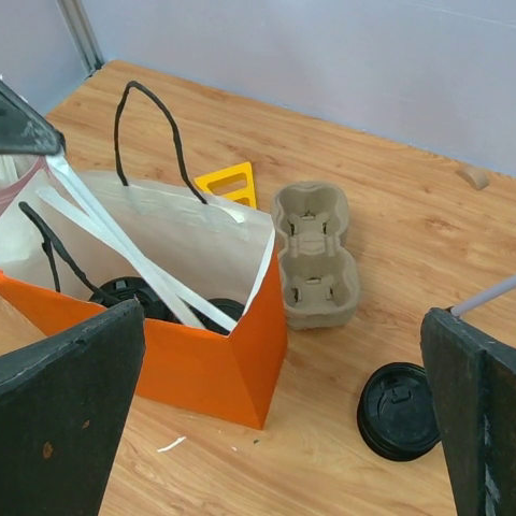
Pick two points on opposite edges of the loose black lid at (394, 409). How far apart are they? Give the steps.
Real span ≈ 9.9 cm
Edges: (386, 366), (404, 462)
Apparent span = √((404 - 386)² + (462 - 366)²) = 98 px
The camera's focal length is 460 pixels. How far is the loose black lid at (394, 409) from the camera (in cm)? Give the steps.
Depth = focal length · real span / apparent span = 460 · 9.9 / 98 = 46.5 cm
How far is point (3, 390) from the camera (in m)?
0.079
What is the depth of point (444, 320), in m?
0.124
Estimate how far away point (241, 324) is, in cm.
32.3
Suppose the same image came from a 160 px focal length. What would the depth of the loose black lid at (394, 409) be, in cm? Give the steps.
Depth = focal length · real span / apparent span = 160 · 9.9 / 98 = 16.2 cm
